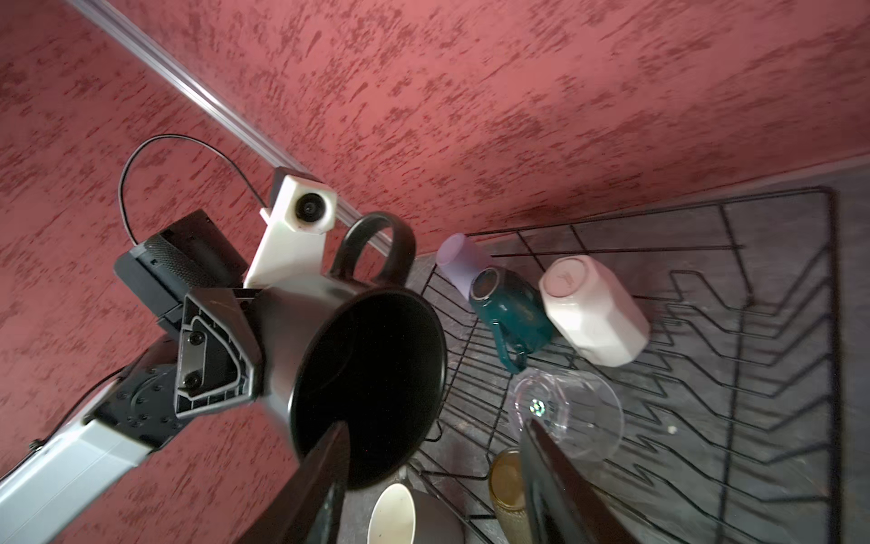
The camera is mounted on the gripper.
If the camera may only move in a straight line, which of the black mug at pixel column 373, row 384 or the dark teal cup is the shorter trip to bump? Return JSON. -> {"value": "the black mug"}
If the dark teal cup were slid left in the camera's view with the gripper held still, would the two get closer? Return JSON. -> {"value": "yes"}
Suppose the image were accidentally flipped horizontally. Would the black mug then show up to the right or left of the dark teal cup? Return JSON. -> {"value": "right"}
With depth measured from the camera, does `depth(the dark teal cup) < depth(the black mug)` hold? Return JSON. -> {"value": "no"}
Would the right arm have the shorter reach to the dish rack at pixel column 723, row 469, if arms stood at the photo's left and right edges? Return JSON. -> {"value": "yes"}
